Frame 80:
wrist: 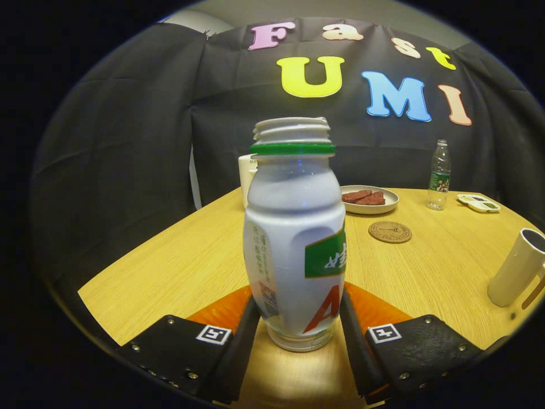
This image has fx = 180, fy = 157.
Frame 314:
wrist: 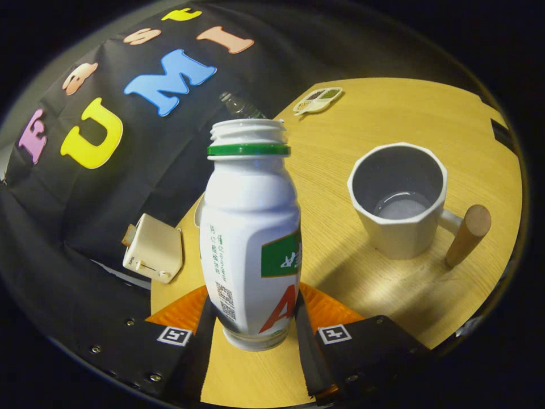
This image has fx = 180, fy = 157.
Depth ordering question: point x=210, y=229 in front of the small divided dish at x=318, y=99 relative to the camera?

yes

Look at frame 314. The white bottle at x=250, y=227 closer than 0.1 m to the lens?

yes

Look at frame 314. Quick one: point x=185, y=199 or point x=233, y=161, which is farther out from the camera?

point x=185, y=199

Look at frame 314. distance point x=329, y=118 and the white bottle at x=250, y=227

0.474 m

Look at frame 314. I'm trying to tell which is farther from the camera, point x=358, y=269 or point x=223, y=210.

point x=358, y=269

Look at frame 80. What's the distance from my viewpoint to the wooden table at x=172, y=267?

0.252 m

